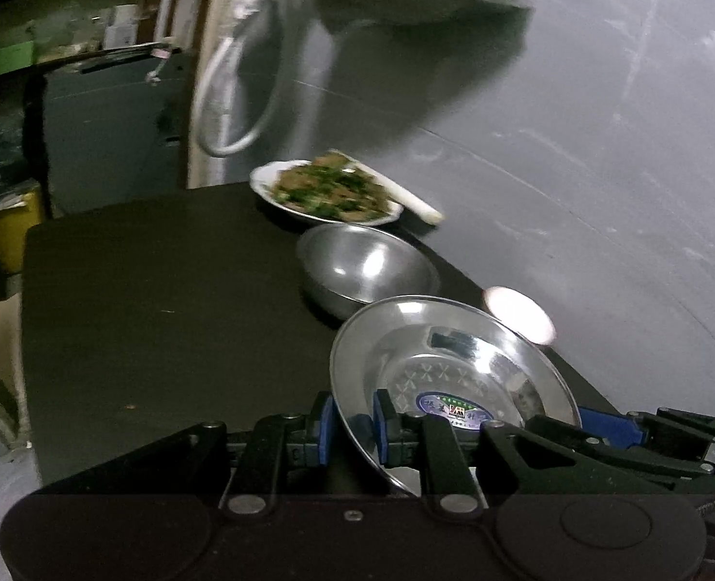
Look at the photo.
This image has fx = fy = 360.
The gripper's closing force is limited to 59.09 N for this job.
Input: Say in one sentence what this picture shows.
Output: A gripper is held over a dark table with a shiny metal dish, a metal bowl and a plate of food on it.
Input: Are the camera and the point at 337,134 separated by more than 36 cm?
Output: yes
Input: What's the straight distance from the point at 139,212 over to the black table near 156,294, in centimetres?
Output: 16.3 cm
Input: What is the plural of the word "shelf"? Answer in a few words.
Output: Shelves
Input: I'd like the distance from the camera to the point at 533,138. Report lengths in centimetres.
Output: 34.3 cm
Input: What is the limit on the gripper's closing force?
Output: 59.09 N
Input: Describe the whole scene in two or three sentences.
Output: A dark table stands against a gray wall, with a shiny metal dish, a deeper metal bowl, a plate of food and a small white oval item along its right side. A black gripper with blue pads reaches in from the bottom of the photo. The background at the upper left is dim and cluttered.
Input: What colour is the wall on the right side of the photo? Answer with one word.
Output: Gray
